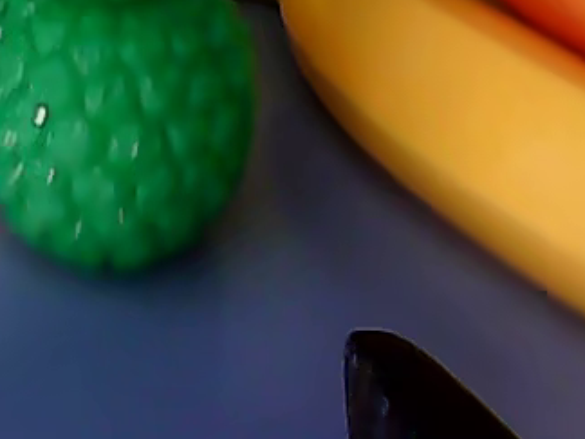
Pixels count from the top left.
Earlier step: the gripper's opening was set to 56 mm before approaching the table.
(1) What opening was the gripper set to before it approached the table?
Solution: 56 mm
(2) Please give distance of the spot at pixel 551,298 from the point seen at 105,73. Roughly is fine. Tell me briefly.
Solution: The distance is about 7 cm.
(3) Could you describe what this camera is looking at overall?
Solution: It is a blurry close-up of a bluish-grey surface with a bumpy green object and a smooth yellow one resting on it. A bit of something orange-red shows in the top right corner, and a dark pointed tip, probably part of the gripper, pokes in from the bottom.
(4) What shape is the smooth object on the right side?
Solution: Long and gently curved
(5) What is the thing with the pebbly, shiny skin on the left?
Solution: It is a rounded, bumpy green object that looks like a toy fruit or vegetable, though exactly which kind is unclear.
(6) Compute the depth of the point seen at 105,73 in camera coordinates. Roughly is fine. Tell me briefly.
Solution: Looks like 14 cm.
